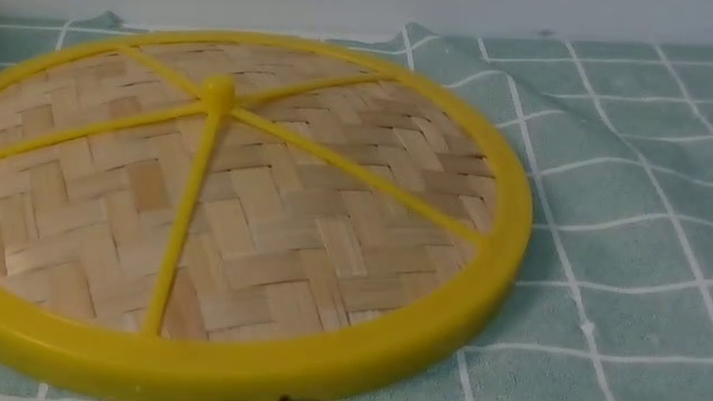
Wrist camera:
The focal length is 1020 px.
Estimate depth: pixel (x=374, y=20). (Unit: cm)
~59.8 centimeters.
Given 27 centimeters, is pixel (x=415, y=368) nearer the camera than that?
Nope.
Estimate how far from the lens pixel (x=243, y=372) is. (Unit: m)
~0.326 meters.
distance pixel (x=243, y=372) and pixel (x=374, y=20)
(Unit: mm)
~318 millimeters.
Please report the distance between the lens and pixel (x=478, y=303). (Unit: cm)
~36.8 centimeters.
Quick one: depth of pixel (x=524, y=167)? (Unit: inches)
~18.7 inches.
